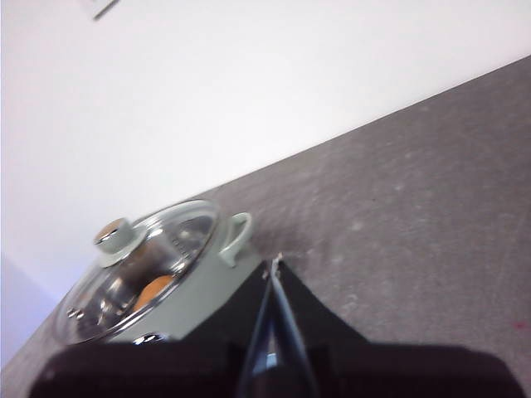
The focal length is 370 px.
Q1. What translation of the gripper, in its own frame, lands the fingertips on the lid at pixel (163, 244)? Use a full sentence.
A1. Move the gripper 153 mm to the left, 181 mm down and 355 mm forward.

